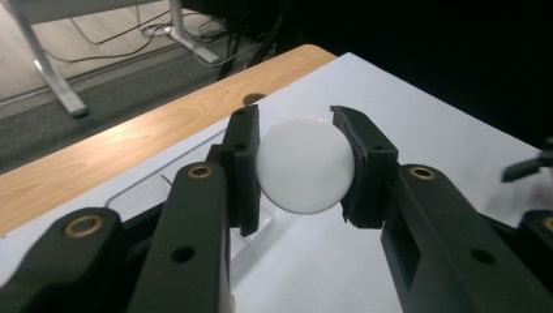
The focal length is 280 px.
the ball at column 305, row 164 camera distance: 9.3 cm
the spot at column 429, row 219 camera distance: 6.2 cm
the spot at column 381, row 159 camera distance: 8.4 cm
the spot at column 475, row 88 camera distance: 74.3 cm
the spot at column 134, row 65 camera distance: 156.7 cm
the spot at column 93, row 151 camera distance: 36.1 cm
